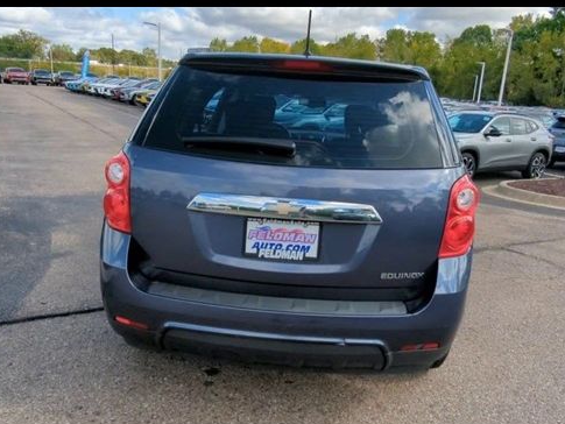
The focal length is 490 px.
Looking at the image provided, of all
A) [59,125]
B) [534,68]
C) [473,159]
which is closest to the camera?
[473,159]

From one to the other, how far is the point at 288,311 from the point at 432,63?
81615mm

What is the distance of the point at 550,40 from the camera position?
58992mm

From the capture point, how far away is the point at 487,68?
70.2 m

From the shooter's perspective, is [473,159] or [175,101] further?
[473,159]

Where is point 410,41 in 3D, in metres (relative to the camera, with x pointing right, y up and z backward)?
(21.03, 28.00, -79.91)

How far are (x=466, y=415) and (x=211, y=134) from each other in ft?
6.79

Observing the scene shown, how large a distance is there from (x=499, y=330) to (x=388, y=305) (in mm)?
1969

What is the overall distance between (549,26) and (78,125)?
79.2m

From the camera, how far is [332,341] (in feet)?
7.21

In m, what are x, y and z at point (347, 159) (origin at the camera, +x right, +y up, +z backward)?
(0.31, 0.25, -2.30)

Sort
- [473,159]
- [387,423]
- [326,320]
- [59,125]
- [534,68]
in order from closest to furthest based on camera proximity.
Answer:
[326,320] < [387,423] < [473,159] < [59,125] < [534,68]

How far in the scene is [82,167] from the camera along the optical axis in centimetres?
945

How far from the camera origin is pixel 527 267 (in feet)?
17.4

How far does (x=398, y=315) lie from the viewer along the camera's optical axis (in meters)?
2.24

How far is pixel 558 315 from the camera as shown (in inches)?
163

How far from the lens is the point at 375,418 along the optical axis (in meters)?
2.65

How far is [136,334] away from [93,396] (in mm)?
630

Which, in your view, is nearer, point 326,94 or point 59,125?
point 326,94

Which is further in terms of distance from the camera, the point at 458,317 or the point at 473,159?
the point at 473,159

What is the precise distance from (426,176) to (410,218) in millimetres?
222

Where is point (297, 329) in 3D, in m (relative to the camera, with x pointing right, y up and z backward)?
(0.07, -0.53, -2.19)

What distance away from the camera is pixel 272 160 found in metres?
2.26
